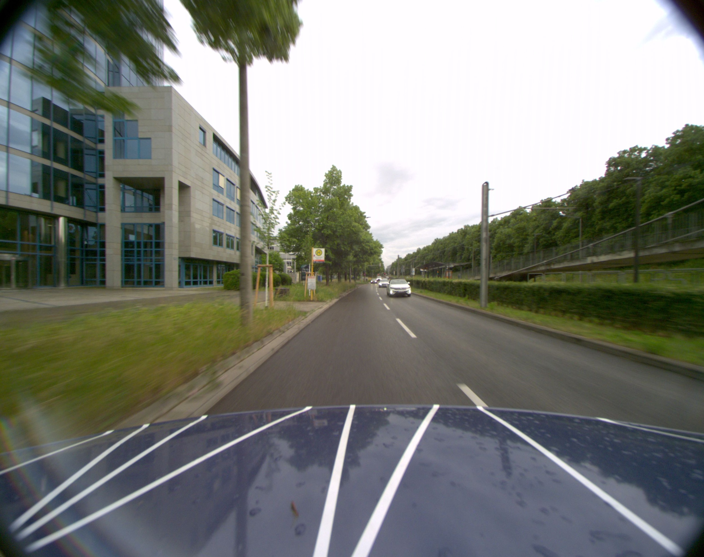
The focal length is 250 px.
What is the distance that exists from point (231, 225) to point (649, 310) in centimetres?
3601

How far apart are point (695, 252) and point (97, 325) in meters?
20.4

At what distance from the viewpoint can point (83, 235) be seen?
25765 millimetres

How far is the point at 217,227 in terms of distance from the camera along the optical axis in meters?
29.2

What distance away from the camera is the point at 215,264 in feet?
101

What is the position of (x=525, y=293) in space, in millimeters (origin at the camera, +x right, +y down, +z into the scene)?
(7229, 500, 10349)

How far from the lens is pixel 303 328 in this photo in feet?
26.3

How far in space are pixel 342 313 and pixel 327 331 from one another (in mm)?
3910

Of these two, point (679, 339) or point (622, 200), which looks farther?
point (622, 200)

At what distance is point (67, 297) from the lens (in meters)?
15.5

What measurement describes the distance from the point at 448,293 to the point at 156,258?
94.2 ft

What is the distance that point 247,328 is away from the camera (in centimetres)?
506

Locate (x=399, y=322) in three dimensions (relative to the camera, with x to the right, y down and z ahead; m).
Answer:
(1.80, 1.61, 9.75)

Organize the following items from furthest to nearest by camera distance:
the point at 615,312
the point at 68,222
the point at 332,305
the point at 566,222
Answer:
1. the point at 566,222
2. the point at 68,222
3. the point at 332,305
4. the point at 615,312

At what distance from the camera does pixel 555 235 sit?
50.3 m

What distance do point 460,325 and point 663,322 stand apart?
459 cm

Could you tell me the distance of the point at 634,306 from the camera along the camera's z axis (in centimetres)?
621

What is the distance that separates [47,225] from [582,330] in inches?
1619

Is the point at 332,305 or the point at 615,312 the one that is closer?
the point at 615,312

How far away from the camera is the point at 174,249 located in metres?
22.5

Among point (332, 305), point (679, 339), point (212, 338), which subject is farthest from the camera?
point (332, 305)

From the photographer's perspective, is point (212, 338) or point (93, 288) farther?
point (93, 288)

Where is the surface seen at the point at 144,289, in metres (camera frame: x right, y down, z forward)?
(-19.38, 0.79, 22.89)
